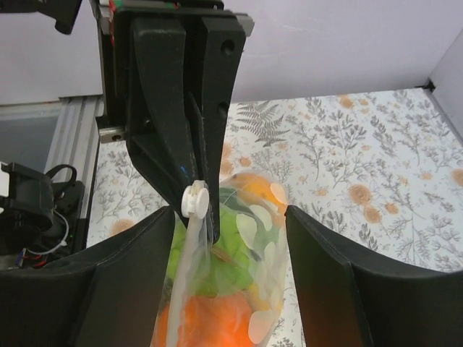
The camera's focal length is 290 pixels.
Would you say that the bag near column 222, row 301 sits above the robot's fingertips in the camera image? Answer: no
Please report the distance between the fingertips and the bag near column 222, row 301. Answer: 69 mm
